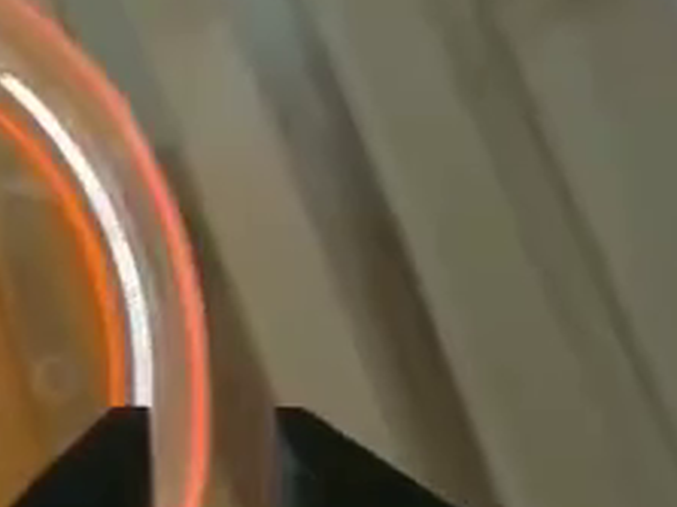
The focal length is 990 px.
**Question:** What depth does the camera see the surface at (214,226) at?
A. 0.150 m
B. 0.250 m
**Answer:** A

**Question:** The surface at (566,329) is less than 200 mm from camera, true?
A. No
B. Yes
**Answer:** B

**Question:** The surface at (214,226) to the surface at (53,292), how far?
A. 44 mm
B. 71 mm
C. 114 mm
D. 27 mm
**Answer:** D

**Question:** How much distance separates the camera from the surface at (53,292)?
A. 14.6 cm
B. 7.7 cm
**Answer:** A

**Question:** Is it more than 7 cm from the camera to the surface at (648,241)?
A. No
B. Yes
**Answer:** B

